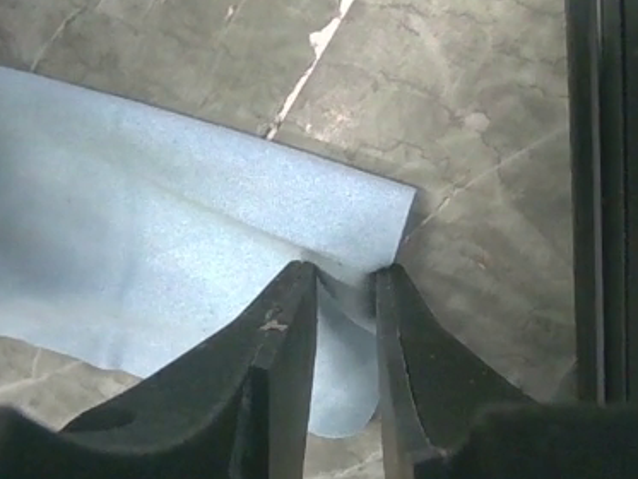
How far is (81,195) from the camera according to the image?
0.17 meters

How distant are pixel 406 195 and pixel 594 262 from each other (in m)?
0.04

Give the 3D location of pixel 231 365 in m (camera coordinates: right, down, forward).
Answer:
(-0.010, 0.015, 0.093)

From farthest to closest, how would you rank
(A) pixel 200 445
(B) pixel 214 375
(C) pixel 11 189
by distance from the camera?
(C) pixel 11 189 → (B) pixel 214 375 → (A) pixel 200 445

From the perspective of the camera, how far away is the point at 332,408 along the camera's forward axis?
6.54 inches

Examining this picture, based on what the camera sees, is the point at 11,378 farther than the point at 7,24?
Yes

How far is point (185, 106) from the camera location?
15.3 cm

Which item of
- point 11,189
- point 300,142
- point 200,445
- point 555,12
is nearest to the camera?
point 200,445

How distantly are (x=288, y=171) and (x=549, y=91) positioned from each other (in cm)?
5.3

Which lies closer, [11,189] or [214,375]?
[214,375]

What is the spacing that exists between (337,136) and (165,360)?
2.65 inches

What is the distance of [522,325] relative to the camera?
149 millimetres

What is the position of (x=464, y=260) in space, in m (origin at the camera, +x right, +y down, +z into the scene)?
(0.029, 0.004, 0.148)

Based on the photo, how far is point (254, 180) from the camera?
6.00 inches

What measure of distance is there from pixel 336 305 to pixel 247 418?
8.1 centimetres

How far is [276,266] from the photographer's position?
15.8 cm

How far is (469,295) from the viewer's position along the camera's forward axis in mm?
150

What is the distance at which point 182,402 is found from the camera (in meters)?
0.08

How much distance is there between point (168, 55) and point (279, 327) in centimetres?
7.1

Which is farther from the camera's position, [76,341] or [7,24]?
[76,341]

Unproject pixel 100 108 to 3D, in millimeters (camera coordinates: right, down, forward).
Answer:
(-46, -28, 157)

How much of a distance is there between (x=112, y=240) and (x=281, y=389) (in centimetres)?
8.3

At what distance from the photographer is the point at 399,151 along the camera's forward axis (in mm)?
144
